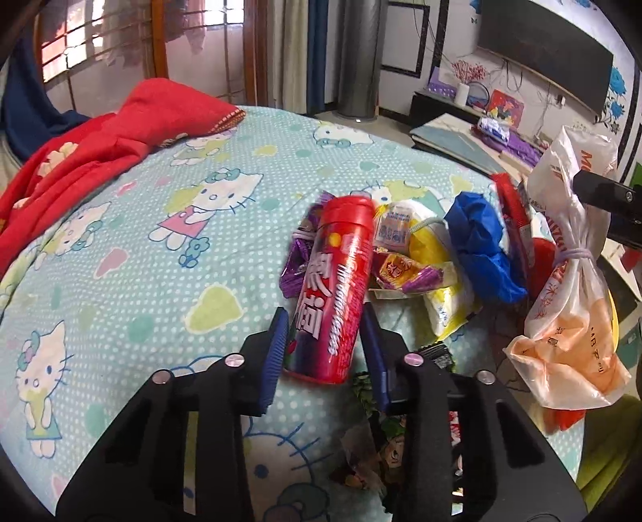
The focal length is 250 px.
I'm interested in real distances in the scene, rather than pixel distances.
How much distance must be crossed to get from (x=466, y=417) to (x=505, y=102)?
93.96 inches

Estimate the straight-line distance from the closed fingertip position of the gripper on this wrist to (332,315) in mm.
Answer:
28

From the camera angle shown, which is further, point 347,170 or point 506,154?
point 506,154

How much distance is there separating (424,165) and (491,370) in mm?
246

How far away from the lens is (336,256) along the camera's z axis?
0.12m

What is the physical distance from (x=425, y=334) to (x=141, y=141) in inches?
16.13

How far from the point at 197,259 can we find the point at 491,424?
185mm

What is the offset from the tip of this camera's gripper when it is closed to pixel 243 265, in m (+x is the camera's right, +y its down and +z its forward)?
(-0.052, -0.028, 0.031)

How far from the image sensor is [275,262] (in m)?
0.17

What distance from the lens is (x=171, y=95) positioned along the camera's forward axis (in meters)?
0.26

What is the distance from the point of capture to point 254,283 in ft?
0.50

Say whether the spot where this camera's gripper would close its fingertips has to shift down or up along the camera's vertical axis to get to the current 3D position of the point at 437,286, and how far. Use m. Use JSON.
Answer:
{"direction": "up", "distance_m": 0.021}

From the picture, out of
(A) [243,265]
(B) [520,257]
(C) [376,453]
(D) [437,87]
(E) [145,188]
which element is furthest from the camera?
(D) [437,87]

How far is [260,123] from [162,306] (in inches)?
12.88

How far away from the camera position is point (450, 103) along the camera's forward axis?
143.0 cm

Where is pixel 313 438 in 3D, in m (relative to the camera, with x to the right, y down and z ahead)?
(-0.003, 0.086, 0.094)

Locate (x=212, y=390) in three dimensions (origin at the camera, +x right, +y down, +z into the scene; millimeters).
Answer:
(-32, 40, 61)

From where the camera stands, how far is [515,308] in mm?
142

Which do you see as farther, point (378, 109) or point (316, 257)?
point (378, 109)

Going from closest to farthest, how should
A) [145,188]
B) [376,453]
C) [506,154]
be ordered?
[376,453] → [145,188] → [506,154]

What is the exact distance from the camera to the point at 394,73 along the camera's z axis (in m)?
1.83

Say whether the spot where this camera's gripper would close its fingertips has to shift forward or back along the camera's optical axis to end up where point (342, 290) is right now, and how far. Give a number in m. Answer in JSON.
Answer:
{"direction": "back", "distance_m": 0.022}

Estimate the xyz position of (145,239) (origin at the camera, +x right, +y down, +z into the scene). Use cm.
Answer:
(-15.0, -1.4, 17.2)

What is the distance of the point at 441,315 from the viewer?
11.6 centimetres

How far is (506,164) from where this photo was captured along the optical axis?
0.73 meters

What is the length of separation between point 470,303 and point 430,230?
5.2 centimetres

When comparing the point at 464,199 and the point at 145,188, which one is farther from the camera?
the point at 145,188
